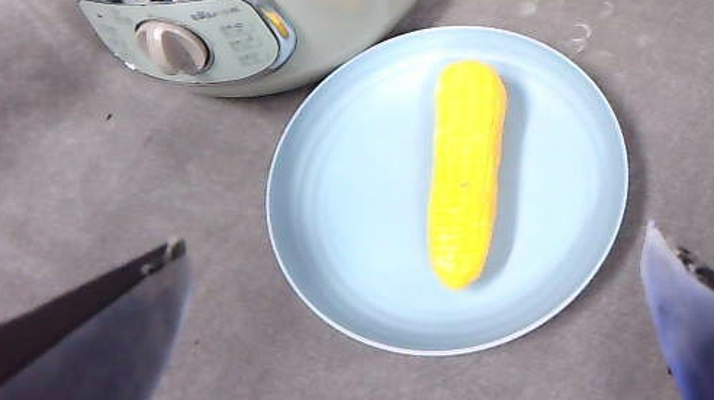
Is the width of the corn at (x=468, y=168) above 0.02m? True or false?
True.

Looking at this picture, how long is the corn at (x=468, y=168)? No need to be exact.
0.13m.

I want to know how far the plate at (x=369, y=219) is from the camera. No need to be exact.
0.37m.

